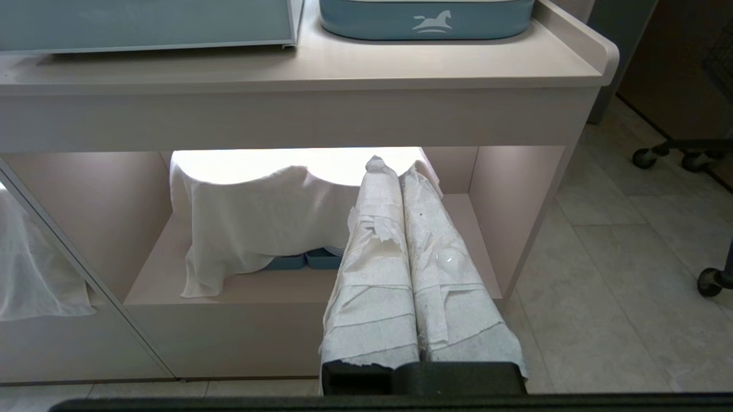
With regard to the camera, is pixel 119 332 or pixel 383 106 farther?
pixel 119 332

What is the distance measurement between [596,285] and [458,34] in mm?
1150

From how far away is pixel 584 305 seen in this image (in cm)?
125.8

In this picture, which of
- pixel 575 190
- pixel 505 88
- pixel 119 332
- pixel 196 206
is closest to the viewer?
pixel 505 88

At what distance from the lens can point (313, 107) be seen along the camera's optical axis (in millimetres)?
491

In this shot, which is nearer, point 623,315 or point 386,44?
point 386,44

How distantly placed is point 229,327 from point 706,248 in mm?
1757

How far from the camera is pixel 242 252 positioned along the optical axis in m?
0.807

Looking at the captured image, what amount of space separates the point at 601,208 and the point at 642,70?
1138 mm

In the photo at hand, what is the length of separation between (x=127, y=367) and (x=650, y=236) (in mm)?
1879

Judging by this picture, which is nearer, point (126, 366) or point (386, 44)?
point (386, 44)

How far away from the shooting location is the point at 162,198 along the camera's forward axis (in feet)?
3.181

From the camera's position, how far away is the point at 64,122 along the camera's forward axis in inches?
19.60

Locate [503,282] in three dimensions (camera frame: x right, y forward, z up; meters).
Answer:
(0.290, 0.801, -0.164)

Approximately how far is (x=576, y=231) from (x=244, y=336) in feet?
4.253

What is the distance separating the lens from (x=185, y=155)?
764mm

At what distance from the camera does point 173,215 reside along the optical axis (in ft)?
3.294

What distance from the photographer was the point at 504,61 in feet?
1.647

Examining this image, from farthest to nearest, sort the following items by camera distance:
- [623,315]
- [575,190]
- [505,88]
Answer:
[575,190], [623,315], [505,88]

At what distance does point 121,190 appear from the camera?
803mm

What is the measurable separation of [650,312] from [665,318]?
0.151 ft

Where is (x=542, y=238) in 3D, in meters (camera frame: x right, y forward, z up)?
(0.679, 1.454, -0.125)

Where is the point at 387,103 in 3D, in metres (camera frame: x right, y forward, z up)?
(0.025, 0.492, 0.135)
